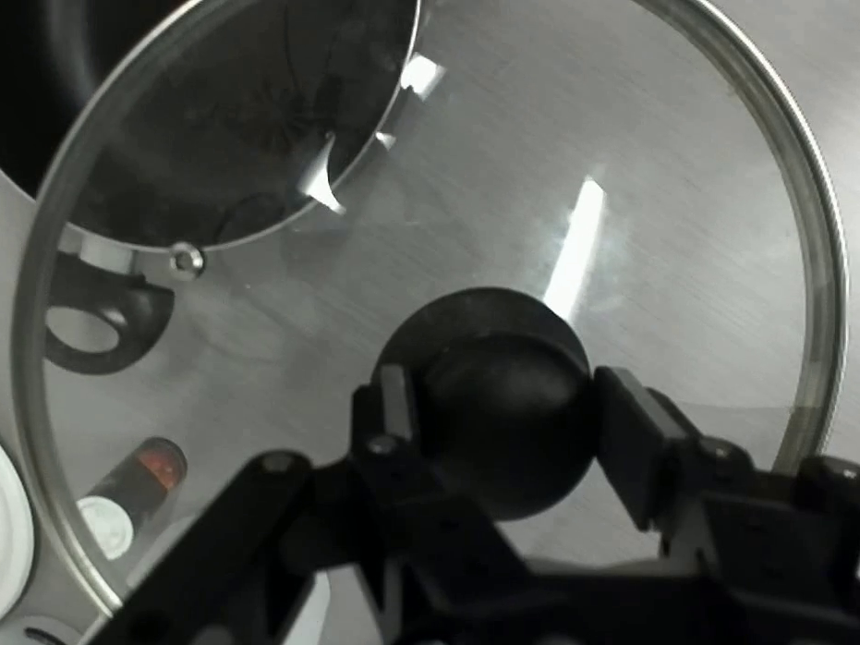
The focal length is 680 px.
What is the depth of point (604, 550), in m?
0.464
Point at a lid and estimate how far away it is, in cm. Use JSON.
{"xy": [566, 118], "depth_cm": 39.9}
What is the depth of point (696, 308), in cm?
41.7
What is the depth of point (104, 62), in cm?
41.8
